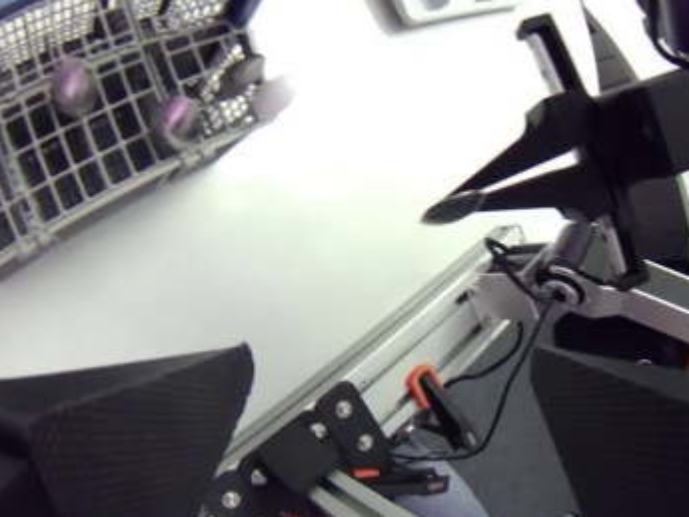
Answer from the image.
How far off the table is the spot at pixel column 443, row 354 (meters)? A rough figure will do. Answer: 0.04 m
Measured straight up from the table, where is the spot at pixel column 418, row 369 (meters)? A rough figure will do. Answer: 0.04 m
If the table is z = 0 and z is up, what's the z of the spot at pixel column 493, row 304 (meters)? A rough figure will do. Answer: 0.05 m
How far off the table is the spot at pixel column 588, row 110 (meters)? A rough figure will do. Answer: 0.25 m
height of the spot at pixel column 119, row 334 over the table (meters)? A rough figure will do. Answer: 0.00 m
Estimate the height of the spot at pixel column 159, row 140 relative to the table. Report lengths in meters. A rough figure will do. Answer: 0.12 m
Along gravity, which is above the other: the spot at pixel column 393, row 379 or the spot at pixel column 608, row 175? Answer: The spot at pixel column 608, row 175
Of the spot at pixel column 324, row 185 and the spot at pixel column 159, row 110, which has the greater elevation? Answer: The spot at pixel column 159, row 110
